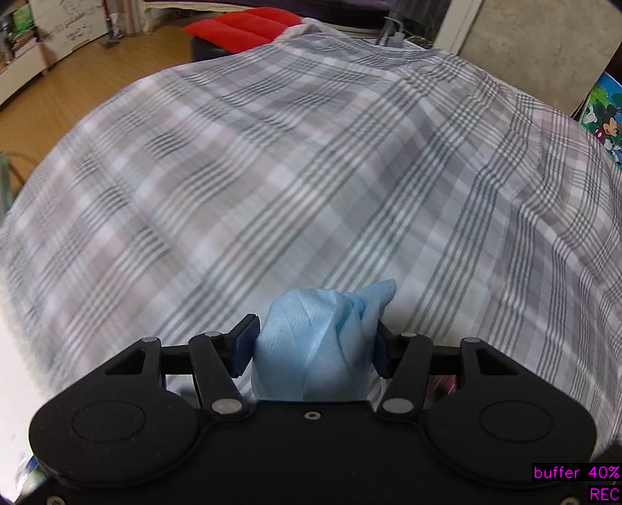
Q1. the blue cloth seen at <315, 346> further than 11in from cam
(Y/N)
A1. N

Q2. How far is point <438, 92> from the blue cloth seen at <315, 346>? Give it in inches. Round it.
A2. 18in

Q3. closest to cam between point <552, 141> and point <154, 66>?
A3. point <552, 141>

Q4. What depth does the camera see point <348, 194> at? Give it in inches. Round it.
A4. 12in

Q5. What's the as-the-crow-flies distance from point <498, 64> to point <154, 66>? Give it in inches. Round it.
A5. 60in

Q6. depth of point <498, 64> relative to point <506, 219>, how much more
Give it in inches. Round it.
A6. 5in

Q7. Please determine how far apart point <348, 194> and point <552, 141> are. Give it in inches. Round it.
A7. 19in

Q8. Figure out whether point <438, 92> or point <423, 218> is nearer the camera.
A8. point <423, 218>

